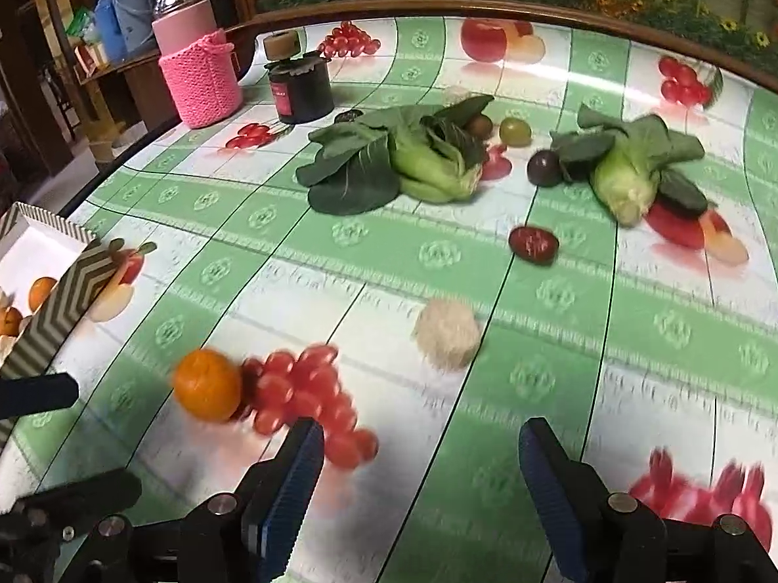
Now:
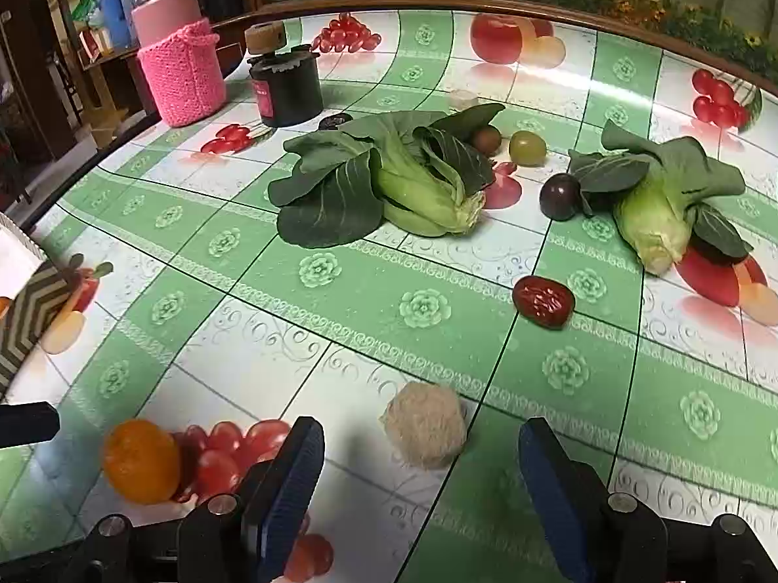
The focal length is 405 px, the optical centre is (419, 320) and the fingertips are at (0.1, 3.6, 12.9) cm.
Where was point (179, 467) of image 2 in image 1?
[240, 387]
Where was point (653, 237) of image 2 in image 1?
[621, 192]
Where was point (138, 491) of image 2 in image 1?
[205, 407]
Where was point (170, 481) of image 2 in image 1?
[232, 400]
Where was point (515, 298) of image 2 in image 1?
[511, 243]
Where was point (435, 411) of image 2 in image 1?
[455, 318]
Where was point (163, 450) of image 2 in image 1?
[228, 371]
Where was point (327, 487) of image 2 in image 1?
[369, 394]
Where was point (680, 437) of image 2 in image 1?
[656, 346]
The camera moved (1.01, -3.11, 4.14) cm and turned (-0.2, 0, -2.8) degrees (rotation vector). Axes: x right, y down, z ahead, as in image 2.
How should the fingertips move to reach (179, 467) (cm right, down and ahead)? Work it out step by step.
In image 1: (240, 387)
Lens distortion: too large to triangulate
Depth ≈ 12.8 cm
Right of the camera ≈ -9.2 cm
Down from the camera ≈ 5.6 cm
Offset = (right, down, depth) - fingertips = (-9.2, 5.6, 12.8) - (0.1, 3.6, 12.9) = (-9.3, 2.0, -0.1) cm
Between the fingers? no
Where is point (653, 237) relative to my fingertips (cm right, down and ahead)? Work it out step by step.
In image 1: (621, 192)
Lens distortion: too large to triangulate
Depth ≈ 17.3 cm
Right of the camera ≈ 11.6 cm
Down from the camera ≈ -4.1 cm
Offset = (right, down, depth) - fingertips = (11.6, -4.1, 17.3) - (0.1, 3.6, 12.9) = (11.5, -7.7, 4.4) cm
Between the fingers? no
